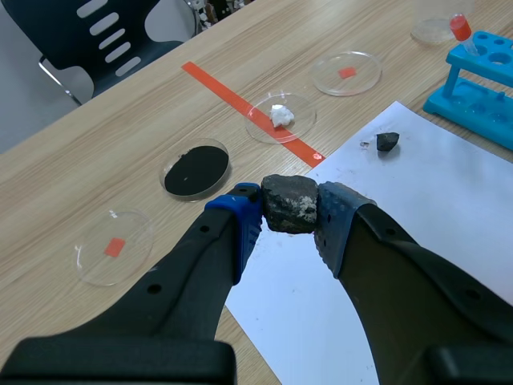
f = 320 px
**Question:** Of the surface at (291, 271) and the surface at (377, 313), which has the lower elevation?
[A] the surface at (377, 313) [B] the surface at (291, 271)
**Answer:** B

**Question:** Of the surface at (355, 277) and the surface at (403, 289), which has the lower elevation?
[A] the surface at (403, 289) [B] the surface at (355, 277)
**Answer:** B

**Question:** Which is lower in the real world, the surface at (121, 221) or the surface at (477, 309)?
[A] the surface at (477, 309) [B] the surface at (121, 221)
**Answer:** B

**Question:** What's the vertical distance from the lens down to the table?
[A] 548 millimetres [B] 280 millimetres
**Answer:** B

